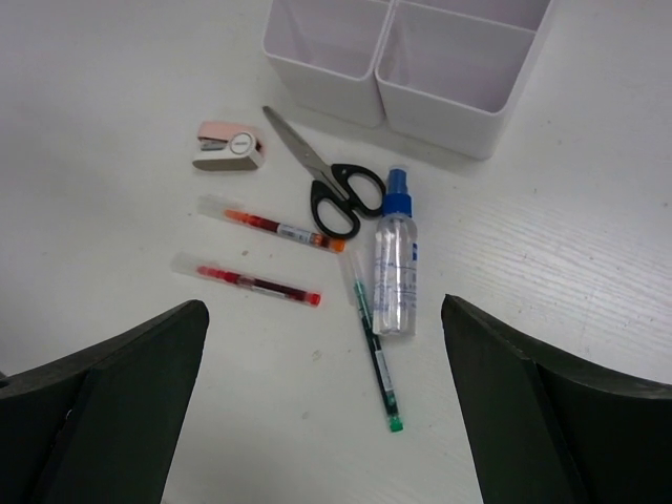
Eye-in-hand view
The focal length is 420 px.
Question: How far do you reckon the surface at (527, 168) is from the surface at (631, 203)?
Answer: Around 7.6 cm.

Question: Please estimate how far the surface at (43, 124) lies from the surface at (148, 274).
Answer: Around 23.4 cm.

Question: The surface at (631, 203) is how far from the camera?
Answer: Around 30.0 cm.

Question: Does the camera see the surface at (527, 168) from a shorter distance than the surface at (43, 124)? Reply YES or NO.
Answer: YES.

Question: Is the camera closer to the surface at (465, 190) than to the surface at (140, 82)? Reply YES or NO.
Answer: YES.

Question: What is the depth value of the surface at (293, 79)?
Answer: Around 33.6 cm.

Question: what depth is the surface at (148, 274) at
Answer: Around 38.0 cm.

